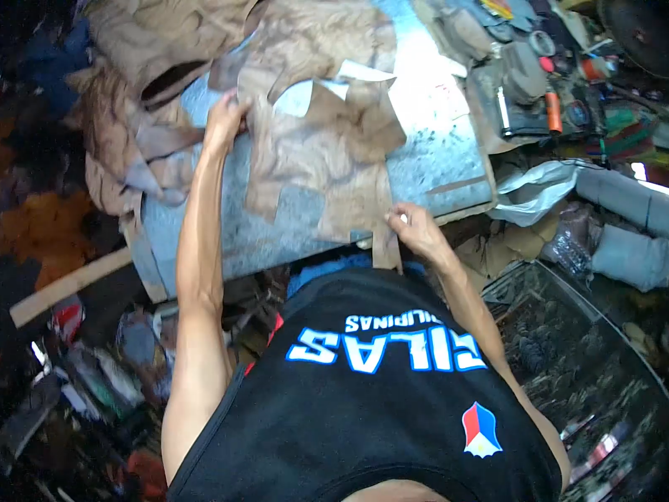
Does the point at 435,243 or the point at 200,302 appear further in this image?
the point at 435,243

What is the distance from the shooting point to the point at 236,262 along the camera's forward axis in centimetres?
50.9

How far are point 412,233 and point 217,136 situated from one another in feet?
1.131

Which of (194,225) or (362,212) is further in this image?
(362,212)

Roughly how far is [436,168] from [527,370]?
1.262 meters

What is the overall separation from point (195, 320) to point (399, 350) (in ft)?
0.806

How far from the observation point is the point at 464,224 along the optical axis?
53.20 inches

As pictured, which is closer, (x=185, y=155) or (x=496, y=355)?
(x=496, y=355)

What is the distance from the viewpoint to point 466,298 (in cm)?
36.7

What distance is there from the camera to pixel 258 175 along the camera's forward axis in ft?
1.532

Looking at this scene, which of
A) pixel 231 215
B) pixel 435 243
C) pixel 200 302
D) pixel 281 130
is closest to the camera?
pixel 200 302

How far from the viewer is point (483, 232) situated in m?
1.357

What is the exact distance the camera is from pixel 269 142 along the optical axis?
0.446 meters

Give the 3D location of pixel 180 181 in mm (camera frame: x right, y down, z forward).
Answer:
(-328, -150, 465)

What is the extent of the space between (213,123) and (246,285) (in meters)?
1.079

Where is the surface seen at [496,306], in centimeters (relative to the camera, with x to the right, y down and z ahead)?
(112.2, 38.2, 149.3)

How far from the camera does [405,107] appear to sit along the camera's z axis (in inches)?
17.15

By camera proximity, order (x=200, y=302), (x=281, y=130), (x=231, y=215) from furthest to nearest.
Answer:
(x=231, y=215), (x=281, y=130), (x=200, y=302)

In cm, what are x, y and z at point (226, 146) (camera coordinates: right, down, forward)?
(-17.5, -17.1, 36.8)

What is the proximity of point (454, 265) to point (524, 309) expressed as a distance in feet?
4.973

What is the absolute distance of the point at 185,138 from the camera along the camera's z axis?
1.440 feet

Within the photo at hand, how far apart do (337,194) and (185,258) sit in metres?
0.287

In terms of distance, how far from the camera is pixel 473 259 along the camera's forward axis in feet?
4.609
